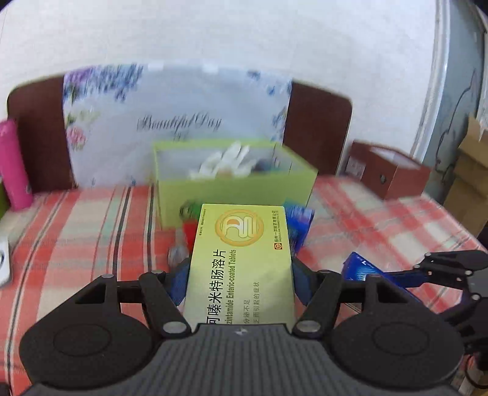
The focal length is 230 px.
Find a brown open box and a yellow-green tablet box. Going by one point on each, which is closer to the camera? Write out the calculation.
Brown open box: at (393, 174), depth ≈ 48.9 cm
Yellow-green tablet box: at (241, 241), depth ≈ 14.6 cm
Compare the depths: 14.6 < 48.9
Closer: yellow-green tablet box
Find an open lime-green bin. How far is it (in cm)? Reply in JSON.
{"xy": [235, 192], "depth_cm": 35.1}
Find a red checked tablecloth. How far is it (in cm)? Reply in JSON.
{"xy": [91, 231], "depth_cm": 30.9}
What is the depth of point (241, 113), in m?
0.454
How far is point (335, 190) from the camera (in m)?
0.539
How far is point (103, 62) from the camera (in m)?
0.316
